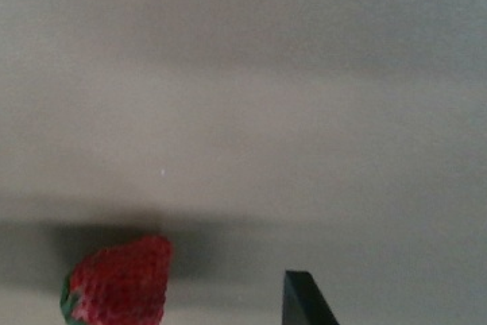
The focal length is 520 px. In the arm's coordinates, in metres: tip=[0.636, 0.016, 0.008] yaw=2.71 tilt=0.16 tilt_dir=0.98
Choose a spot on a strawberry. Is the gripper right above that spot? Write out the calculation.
Strawberry: pixel (120, 290)
Going straight down, the gripper lands at: (136, 282)
Error right in the picture ≈ -0.003 m
Error up in the picture ≈ 0.004 m
Picture right, in the arm's axes = (cos(yaw), sin(yaw)) = (cos(2.71), sin(2.71)) = (-0.908, 0.418)
Picture up, in the arm's axes = (-sin(yaw), cos(yaw)) = (-0.418, -0.908)
Move = error right × picture right + error up × picture up = -0.003 × (-0.908, 0.418) + 0.004 × (-0.418, -0.908) = (0.001, -0.005) m
New position = tip + move = (0.636, 0.016) + (0.001, -0.005) = (0.637, 0.011) m
Length of the move = √(0.001² + (-0.005)²) = 0.005 m
Lined up (within 0.02 m)? 0.005 < 0.02, so yes
